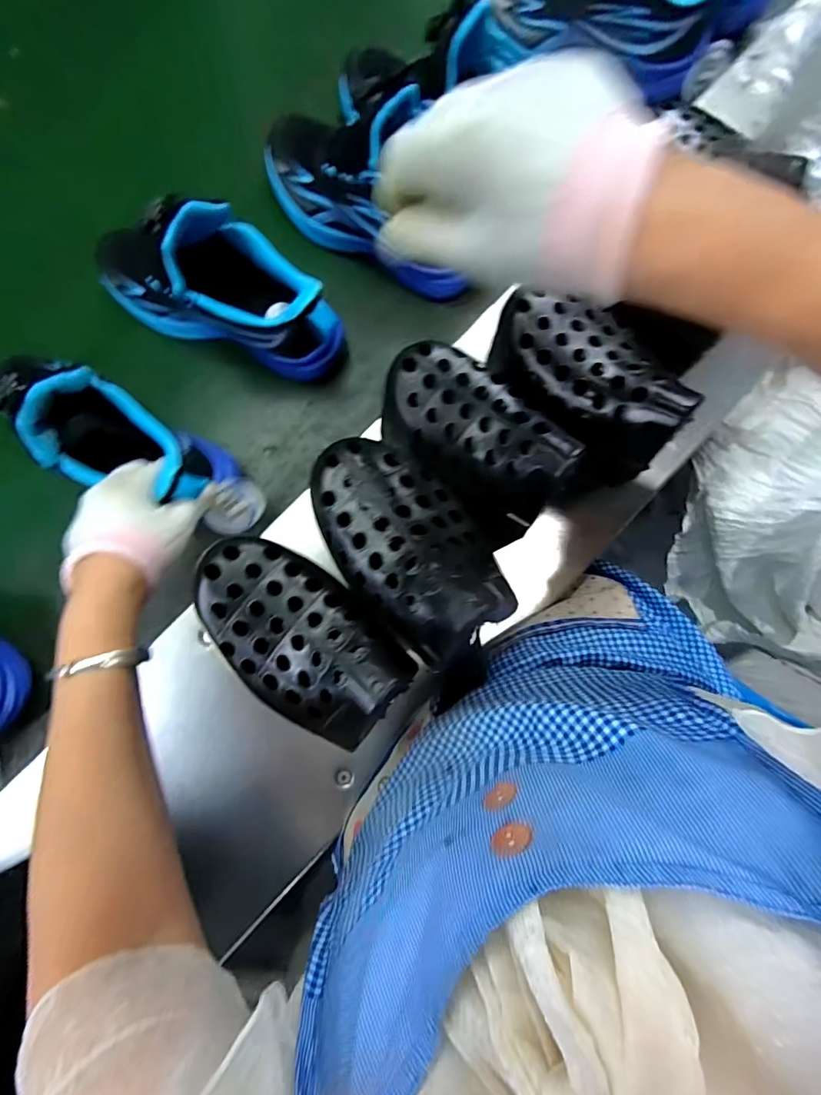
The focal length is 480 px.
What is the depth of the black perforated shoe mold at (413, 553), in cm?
27.1
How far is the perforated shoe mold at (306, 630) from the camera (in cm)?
27.7
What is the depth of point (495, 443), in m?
0.308
